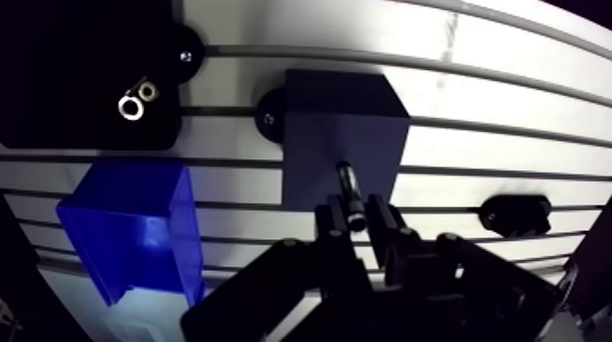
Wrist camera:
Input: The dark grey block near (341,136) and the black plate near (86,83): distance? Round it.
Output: Around 21 centimeters
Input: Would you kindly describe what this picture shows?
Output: A dark gripper holds a slim, shiny cylindrical piece near a dark box-like block, with a blue bin, small metal rings on a black surface and a pale slatted surface around them.
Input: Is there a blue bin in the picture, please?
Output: Yes, there is.
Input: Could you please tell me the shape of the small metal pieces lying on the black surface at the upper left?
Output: Ring-shaped
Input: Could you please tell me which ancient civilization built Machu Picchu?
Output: The Inca
